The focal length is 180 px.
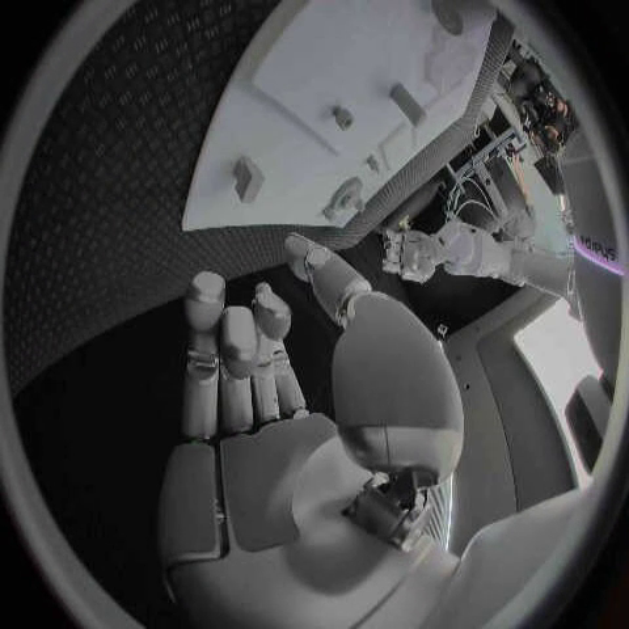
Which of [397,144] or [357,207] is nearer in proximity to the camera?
[397,144]

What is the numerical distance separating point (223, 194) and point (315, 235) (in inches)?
10.45

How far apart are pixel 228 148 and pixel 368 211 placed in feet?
1.572

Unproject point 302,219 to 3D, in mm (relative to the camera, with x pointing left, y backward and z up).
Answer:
(12, -271, 122)

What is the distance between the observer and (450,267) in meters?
0.370

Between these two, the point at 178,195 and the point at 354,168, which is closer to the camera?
the point at 178,195

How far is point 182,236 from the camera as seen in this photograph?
13.5 cm

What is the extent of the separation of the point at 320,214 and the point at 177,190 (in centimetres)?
24.1

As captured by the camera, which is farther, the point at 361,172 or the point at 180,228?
the point at 361,172

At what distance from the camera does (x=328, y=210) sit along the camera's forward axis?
0.280 meters

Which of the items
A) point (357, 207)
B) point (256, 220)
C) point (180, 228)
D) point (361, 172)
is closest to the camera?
point (180, 228)

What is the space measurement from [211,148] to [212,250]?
0.384 feet

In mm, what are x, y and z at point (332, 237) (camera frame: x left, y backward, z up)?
(-65, -485, 173)

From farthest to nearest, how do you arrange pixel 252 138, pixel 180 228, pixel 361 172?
pixel 361 172 > pixel 180 228 > pixel 252 138

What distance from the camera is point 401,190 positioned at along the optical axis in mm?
492

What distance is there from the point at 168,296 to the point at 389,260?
0.431m

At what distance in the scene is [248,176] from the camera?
104 mm

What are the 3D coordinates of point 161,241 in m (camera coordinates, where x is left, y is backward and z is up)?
(0.129, -0.117, 0.050)

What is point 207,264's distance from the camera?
0.201 meters

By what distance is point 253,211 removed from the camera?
0.178 m

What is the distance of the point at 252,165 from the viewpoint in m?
0.110

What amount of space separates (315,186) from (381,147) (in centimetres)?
11.4

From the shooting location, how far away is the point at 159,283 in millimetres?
151
